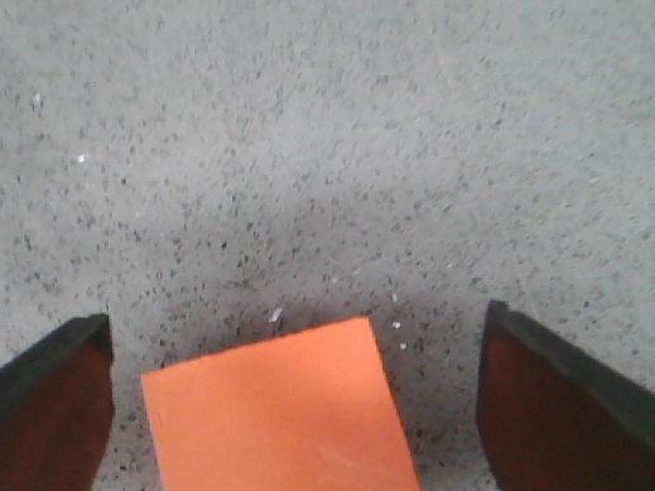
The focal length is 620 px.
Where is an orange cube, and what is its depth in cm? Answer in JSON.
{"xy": [282, 442], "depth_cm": 14.8}
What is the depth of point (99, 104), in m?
0.248
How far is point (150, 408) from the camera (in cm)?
14.8
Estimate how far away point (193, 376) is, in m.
0.152
